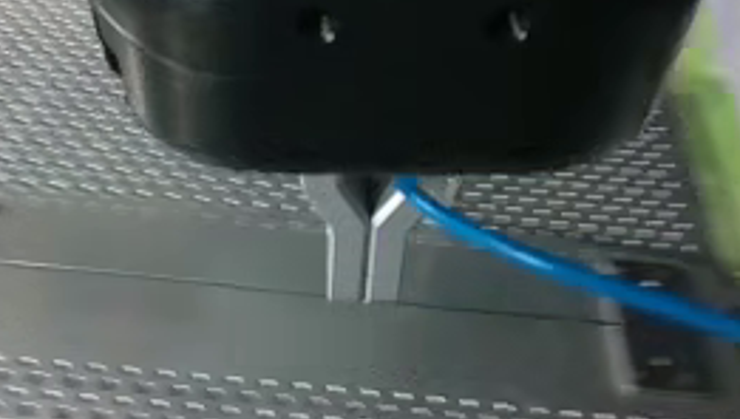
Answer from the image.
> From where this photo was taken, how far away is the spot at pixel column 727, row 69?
768 millimetres
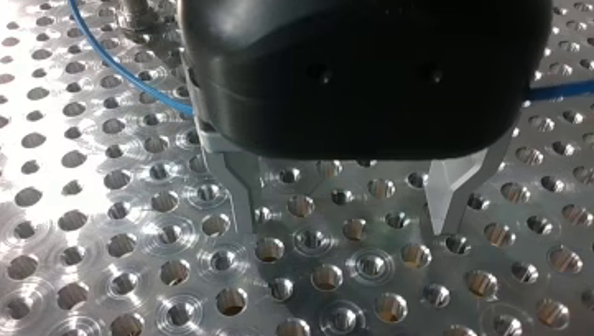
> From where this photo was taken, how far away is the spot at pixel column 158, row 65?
219 millimetres
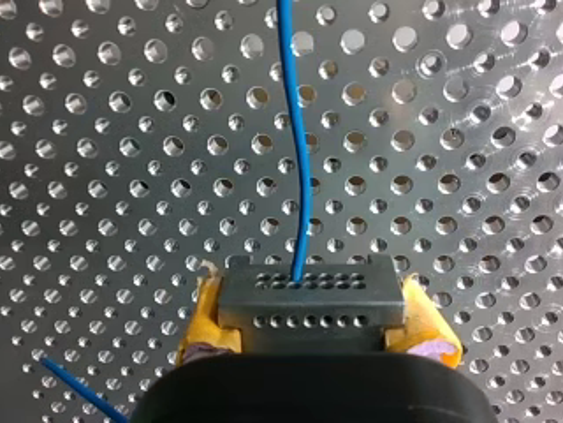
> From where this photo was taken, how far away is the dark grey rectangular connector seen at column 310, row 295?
117 millimetres
